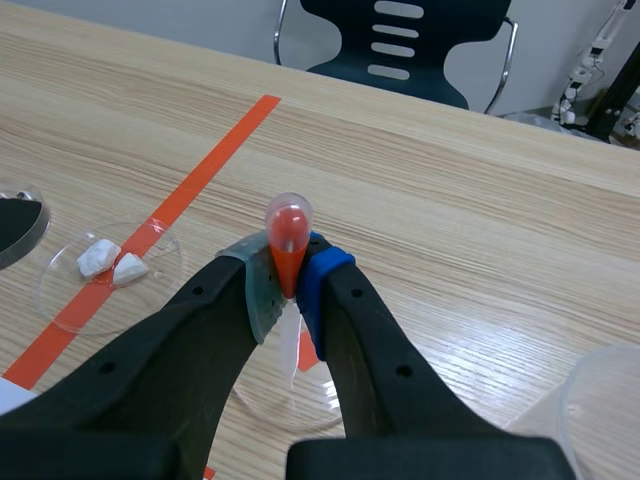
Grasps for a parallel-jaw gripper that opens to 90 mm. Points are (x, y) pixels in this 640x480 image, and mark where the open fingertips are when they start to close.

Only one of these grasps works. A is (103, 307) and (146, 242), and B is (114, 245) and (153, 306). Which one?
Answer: A

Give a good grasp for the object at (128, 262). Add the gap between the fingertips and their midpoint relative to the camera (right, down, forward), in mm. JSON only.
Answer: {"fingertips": [[110, 315], [152, 238]], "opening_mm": 62, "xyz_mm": [-128, 24, 258]}

